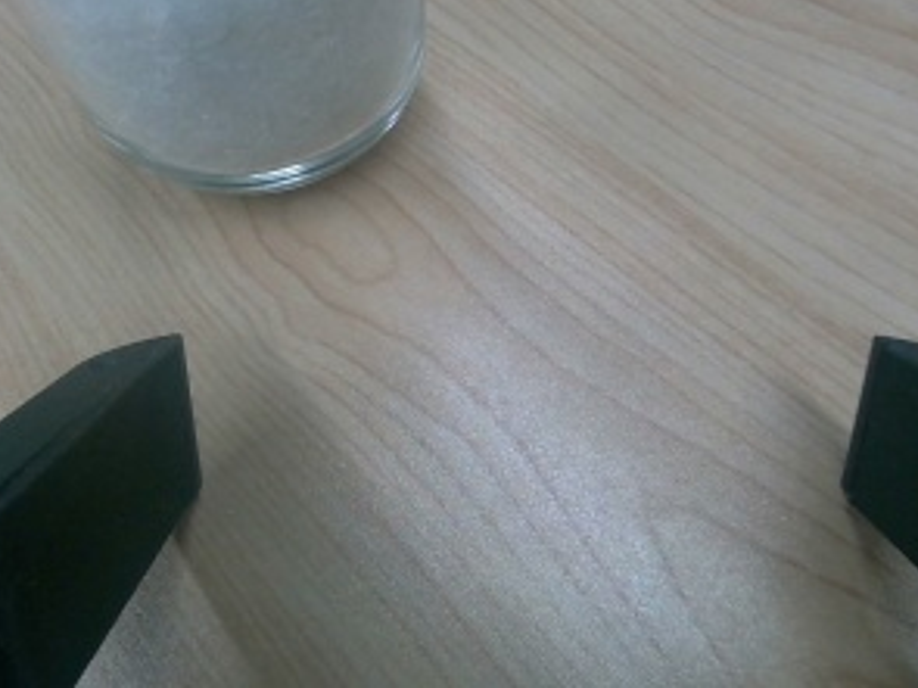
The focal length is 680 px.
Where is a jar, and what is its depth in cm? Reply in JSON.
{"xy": [244, 48], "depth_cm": 11.6}
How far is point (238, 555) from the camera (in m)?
0.120
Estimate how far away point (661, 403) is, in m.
0.134
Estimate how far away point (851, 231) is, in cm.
15.3
